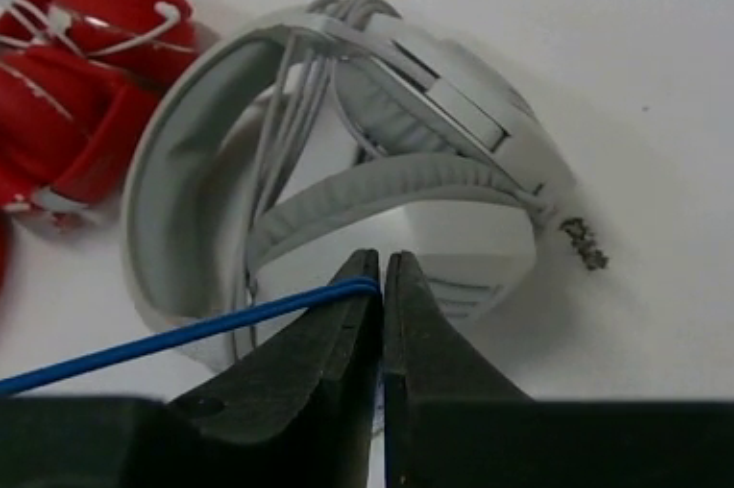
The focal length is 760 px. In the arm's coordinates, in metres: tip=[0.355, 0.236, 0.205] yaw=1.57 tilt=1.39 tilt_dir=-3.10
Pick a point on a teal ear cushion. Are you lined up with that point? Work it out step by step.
Teal ear cushion: at (377, 187)
Spot straight below the gripper: (512, 439)
Gap right in the picture ≈ -0.026 m
Gap up in the picture ≈ 0.063 m
Picture right, in the arm's axes = (cos(yaw), sin(yaw)) = (cos(1.57), sin(1.57)) = (0.001, 1.000)
Picture up, in the arm's axes = (-sin(yaw), cos(yaw)) = (-1.000, 0.001)
Move = gap right × picture right + gap up × picture up = -0.026 × (0.001, 1.000) + 0.063 × (-1.000, 0.001) = (-0.063, -0.026) m
New position = tip + move = (0.355, 0.236) + (-0.063, -0.026) = (0.292, 0.210) m
Length of the move = √((-0.063)² + (-0.026)²) = 0.068 m
Lined up (within 0.02 m)? 0.068 ≥ 0.02, so no
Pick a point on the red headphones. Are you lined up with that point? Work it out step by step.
Red headphones: at (77, 62)
Spot straight below the gripper: (512, 439)
Gap right in the picture ≈ -0.202 m
Gap up in the picture ≈ 0.181 m
Picture right, in the arm's axes = (cos(yaw), sin(yaw)) = (cos(1.57), sin(1.57)) = (0.001, 1.000)
Picture up, in the arm's axes = (-sin(yaw), cos(yaw)) = (-1.000, 0.001)
Move = gap right × picture right + gap up × picture up = -0.202 × (0.001, 1.000) + 0.181 × (-1.000, 0.001) = (-0.181, -0.202) m
New position = tip + move = (0.355, 0.236) + (-0.181, -0.202) = (0.174, 0.034) m
Length of the move = √((-0.181)² + (-0.202)²) = 0.271 m
Lined up (within 0.02 m)? 0.271 ≥ 0.02, so no
